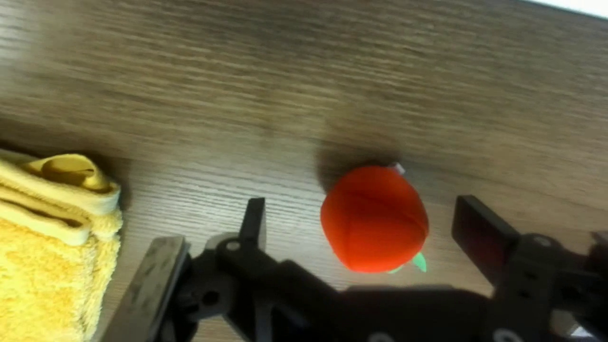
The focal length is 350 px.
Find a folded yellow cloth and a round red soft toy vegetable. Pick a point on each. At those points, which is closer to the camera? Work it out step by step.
Folded yellow cloth: pixel (43, 265), depth: about 19.1 cm
Round red soft toy vegetable: pixel (372, 223), depth: about 14.8 cm
Depths: 14.8 < 19.1
Closer to the camera: round red soft toy vegetable
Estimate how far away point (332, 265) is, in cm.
22.3
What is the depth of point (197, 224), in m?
0.201
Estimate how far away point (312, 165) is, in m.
0.175
